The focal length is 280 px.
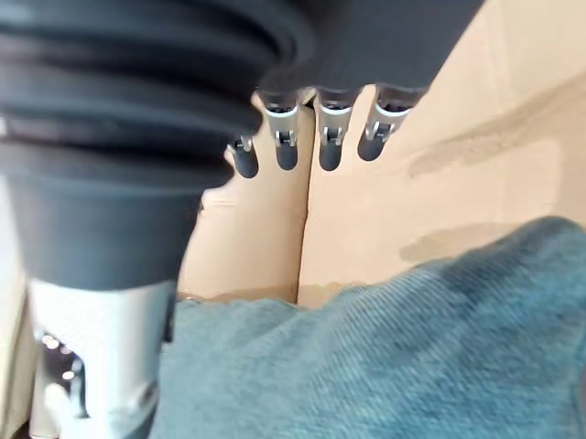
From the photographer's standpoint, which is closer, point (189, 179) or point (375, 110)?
point (189, 179)

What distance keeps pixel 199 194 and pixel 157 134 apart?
16 millimetres

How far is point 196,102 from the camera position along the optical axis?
0.05 m

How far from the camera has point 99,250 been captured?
0.207 feet

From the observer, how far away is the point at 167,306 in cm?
7.9

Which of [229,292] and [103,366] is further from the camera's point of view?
[229,292]

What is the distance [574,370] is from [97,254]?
14.1cm

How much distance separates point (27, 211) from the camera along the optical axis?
5.8 centimetres

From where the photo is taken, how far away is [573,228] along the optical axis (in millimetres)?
103

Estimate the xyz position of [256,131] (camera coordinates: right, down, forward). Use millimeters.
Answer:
(-6, -22, 61)

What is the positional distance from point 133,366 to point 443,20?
0.385 ft

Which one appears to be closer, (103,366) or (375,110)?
(103,366)

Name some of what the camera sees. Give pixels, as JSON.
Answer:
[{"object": "grey-teal cushion", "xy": [412, 347]}]

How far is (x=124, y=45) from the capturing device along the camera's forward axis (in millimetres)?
40

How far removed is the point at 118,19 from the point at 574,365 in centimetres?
14.3

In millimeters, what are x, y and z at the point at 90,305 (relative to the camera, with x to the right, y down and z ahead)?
(-50, 19, 70)

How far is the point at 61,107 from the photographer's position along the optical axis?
43 mm

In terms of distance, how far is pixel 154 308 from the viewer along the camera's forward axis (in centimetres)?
7.6
